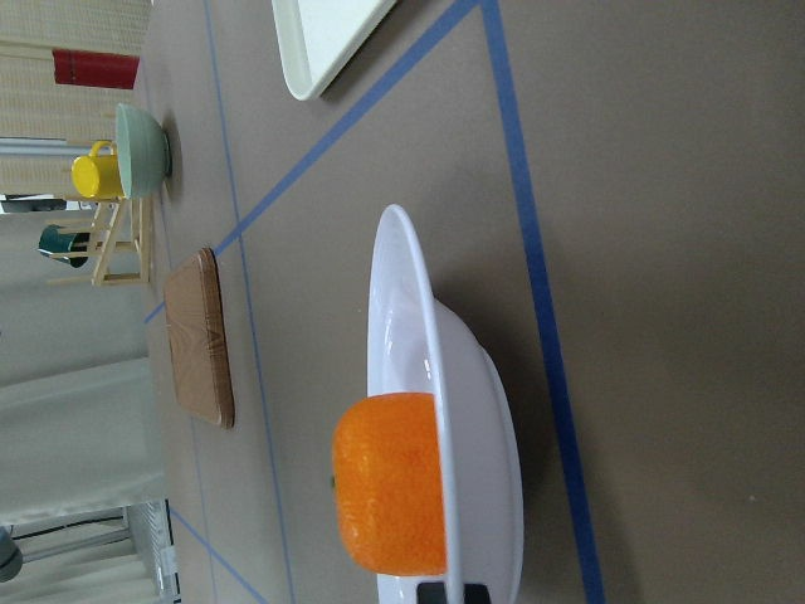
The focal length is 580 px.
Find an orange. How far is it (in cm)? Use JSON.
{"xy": [386, 468], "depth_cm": 19.7}
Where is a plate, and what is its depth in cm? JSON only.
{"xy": [473, 456], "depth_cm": 16.7}
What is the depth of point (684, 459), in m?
0.18
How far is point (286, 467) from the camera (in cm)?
53.4
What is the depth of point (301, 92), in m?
0.38
